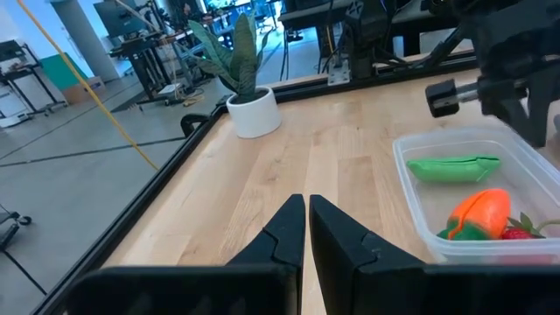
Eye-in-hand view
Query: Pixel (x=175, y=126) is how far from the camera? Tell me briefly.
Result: Approximately 314.2 centimetres.
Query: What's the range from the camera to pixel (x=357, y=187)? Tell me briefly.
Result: Roughly 36.2 centimetres from the viewpoint.
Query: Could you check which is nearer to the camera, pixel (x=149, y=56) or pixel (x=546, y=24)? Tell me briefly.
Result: Pixel (x=546, y=24), I think.
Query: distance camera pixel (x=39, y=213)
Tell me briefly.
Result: 224.5 centimetres.
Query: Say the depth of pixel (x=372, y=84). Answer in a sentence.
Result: The depth is 62.7 centimetres.
